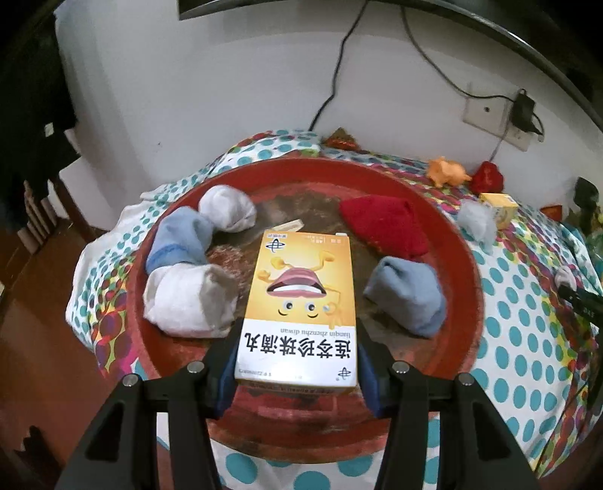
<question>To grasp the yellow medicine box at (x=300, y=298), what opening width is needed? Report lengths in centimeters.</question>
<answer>~4.9 cm</answer>
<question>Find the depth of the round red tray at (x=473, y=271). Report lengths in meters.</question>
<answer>~0.165 m</answer>
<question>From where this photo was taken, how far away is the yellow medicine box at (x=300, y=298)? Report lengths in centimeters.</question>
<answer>~10.5 cm</answer>
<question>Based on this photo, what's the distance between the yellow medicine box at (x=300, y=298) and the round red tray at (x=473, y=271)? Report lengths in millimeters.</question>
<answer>~170 mm</answer>
